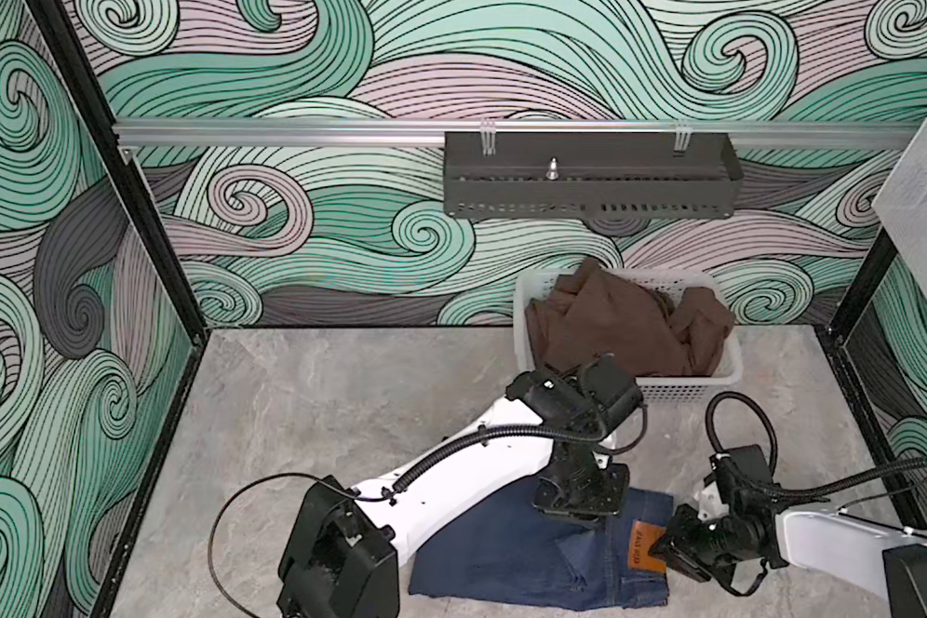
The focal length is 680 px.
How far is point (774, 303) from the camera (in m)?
1.266
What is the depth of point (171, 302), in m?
1.201
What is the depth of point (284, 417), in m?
1.121
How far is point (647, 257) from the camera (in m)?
1.193
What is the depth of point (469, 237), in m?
1.154
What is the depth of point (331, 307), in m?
1.254
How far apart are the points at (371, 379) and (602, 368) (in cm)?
57.1
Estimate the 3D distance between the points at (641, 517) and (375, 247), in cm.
63.0
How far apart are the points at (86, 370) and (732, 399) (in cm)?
89.9
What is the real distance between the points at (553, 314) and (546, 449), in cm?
57.4
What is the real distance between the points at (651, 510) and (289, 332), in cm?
72.2
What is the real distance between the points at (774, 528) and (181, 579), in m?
0.763
